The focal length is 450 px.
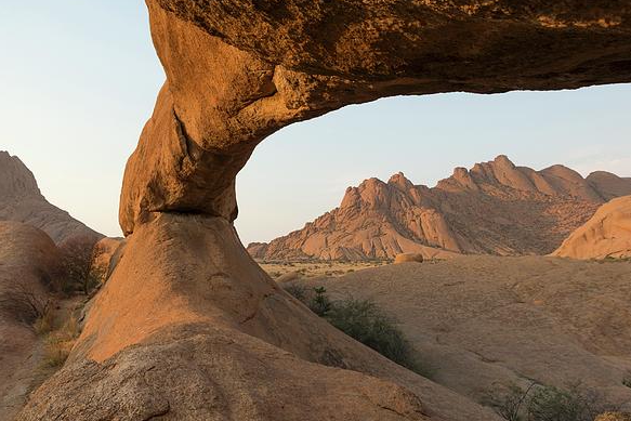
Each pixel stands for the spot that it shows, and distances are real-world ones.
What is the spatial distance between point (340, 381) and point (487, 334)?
1062 centimetres

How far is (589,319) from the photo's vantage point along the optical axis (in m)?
14.4

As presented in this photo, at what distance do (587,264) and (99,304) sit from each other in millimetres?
16538

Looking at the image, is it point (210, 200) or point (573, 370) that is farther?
point (573, 370)

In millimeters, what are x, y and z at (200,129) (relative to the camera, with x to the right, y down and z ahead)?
(-1700, -1190, 6372)

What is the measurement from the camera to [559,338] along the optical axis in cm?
1331

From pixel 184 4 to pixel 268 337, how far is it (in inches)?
186

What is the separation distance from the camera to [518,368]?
11.3 m

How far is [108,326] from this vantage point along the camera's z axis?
621 cm

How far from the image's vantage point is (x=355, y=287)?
18324 millimetres

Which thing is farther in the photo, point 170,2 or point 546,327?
point 546,327

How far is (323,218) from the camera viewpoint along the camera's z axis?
68208 millimetres

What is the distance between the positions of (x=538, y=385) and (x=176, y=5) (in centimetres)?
1007

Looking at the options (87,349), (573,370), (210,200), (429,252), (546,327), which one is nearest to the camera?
(87,349)

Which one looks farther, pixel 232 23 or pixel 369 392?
pixel 369 392

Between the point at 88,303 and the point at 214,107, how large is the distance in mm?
7984

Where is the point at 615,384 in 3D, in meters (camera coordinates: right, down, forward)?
(6.08, 3.54, 10.55)

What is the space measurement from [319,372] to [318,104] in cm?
251

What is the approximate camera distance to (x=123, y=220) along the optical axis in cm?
945

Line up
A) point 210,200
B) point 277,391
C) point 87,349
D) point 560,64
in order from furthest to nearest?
point 210,200 → point 87,349 → point 277,391 → point 560,64

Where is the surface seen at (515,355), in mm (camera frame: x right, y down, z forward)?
(4813, 3517, 12210)

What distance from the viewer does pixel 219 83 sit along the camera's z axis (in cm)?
520

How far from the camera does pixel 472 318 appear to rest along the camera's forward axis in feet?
48.8
